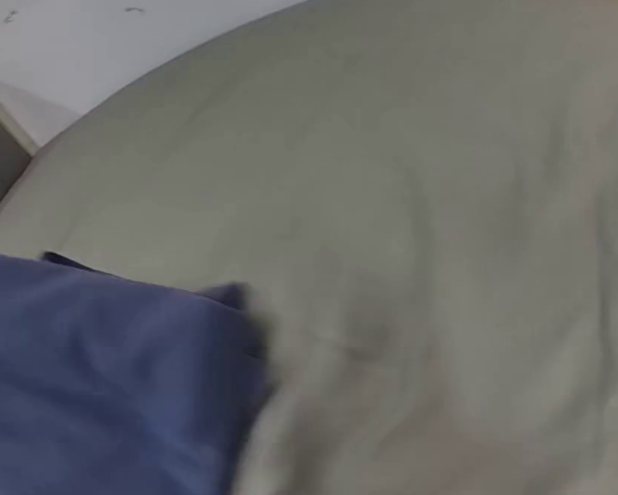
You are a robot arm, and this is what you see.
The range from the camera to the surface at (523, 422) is 5.6 inches.
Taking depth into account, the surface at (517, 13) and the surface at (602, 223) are 14.6 inches apart.
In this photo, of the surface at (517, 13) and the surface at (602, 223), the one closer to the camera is the surface at (602, 223).
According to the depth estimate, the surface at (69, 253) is 17.1 inches from the camera.
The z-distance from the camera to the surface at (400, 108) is 13.3 inches.
